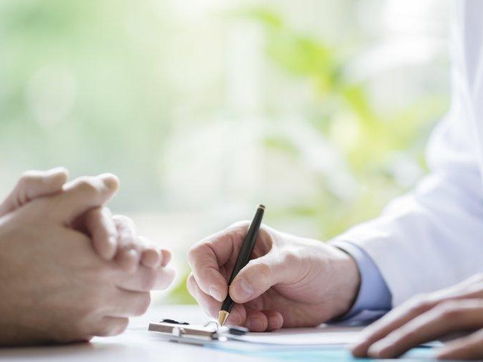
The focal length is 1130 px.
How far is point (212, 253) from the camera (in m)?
1.308
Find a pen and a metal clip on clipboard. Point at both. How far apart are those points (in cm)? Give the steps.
Pen: at (242, 260), depth ~ 128.8 cm
Metal clip on clipboard: at (192, 330), depth ~ 115.6 cm
Offset in the image plane ~ 7.2 cm
Depth offset = 128.8 - 115.6 = 13.2 cm
Distance = sqrt(offset in the image plane**2 + depth offset**2) = sqrt(7.2**2 + 13.2**2) = 15.0 cm
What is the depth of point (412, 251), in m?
1.506
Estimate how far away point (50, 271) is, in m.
1.093
